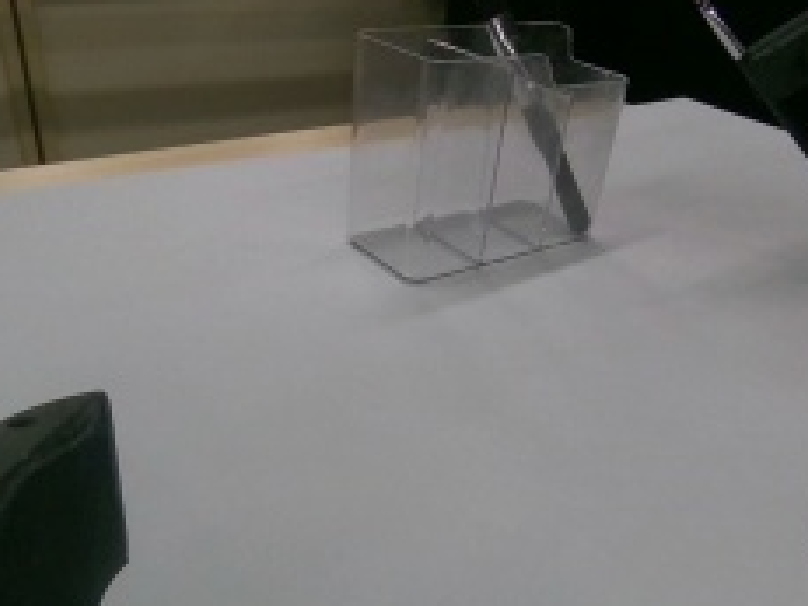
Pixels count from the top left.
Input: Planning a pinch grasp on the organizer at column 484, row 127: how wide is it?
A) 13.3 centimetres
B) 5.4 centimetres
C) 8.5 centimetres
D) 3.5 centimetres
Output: A
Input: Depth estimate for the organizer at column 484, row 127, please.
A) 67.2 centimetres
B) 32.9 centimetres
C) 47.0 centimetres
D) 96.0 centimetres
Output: B
